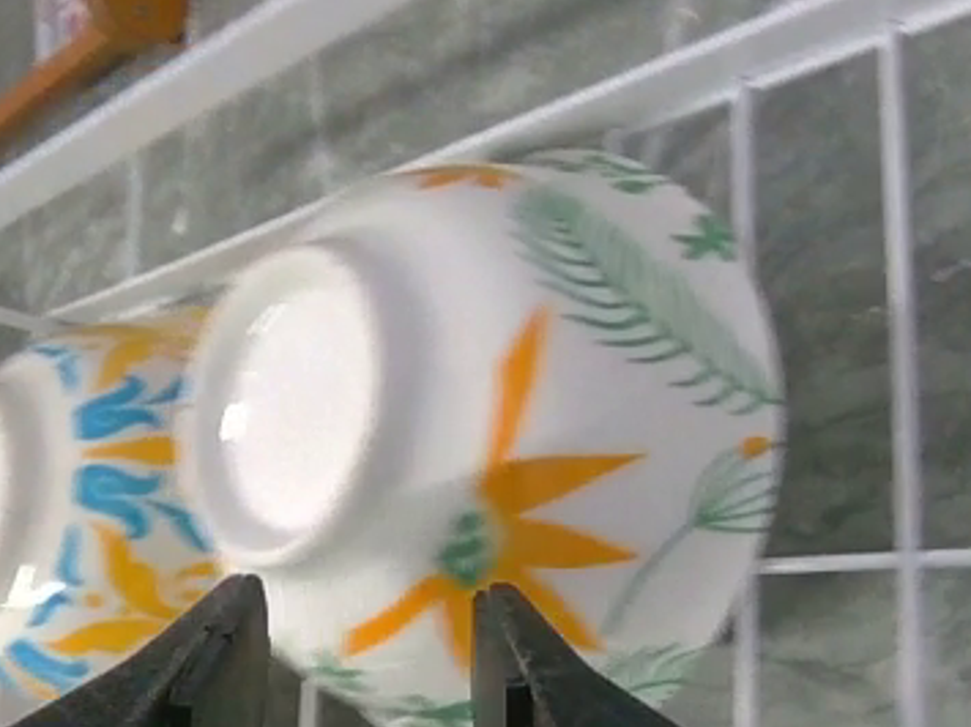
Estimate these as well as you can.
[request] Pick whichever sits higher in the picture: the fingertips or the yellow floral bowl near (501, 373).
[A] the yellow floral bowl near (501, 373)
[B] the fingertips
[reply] A
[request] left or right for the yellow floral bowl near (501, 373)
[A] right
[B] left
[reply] A
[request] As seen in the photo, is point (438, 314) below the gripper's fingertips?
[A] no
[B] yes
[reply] A
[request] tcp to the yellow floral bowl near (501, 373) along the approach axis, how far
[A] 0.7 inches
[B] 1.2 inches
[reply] B
